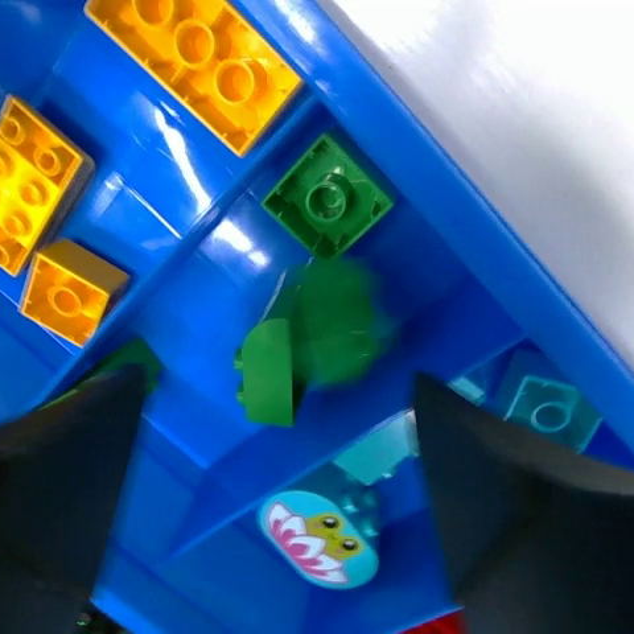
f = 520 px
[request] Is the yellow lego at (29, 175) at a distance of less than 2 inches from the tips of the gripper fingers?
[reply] no
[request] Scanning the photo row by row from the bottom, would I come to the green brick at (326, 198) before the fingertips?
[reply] No.
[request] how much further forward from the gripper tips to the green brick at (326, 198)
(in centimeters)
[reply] About 6.0 centimeters, forward only.
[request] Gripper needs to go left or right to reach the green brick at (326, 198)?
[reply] It's right for the green brick at (326, 198).
